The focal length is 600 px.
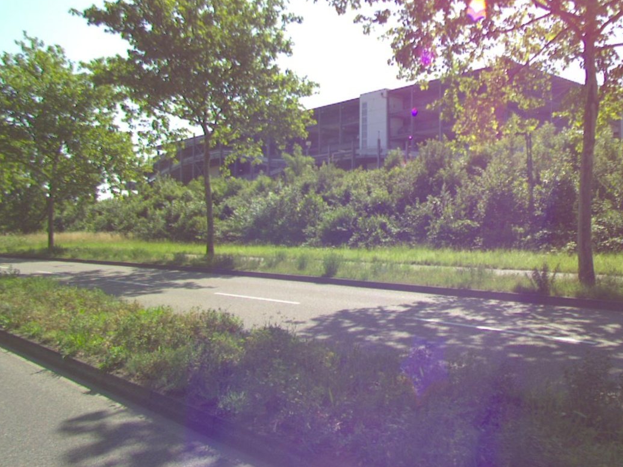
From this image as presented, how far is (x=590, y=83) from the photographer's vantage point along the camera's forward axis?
13.6 metres

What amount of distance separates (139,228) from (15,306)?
175ft

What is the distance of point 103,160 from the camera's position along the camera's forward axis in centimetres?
3713

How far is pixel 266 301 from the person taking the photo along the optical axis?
12.2m

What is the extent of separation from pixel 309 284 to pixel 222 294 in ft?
9.71

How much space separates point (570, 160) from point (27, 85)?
28479mm

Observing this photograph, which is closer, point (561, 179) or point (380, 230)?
point (561, 179)

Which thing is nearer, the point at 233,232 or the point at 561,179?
the point at 561,179

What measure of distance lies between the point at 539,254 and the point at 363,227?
42.1 ft

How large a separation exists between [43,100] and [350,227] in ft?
63.4

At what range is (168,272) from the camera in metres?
21.5

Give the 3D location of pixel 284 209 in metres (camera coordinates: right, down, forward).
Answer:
(-1.73, -1.59, 41.79)

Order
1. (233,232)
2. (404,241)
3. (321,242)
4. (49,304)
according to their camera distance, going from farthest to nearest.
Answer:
(233,232) → (321,242) → (404,241) → (49,304)

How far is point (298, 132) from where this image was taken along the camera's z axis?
2448 cm

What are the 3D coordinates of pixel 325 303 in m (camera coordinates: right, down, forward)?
(0.30, 1.31, 11.60)

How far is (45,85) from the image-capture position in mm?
32550

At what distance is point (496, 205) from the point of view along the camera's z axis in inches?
1104

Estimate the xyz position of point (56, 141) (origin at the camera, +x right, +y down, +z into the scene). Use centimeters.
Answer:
(-1306, -465, 3296)

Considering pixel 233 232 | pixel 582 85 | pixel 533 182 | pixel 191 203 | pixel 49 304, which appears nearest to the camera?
pixel 49 304

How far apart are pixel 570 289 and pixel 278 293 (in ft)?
20.6

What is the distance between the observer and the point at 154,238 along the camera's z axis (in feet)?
185

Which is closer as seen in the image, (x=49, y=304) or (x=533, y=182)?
(x=49, y=304)

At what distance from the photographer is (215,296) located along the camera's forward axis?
44.7 feet
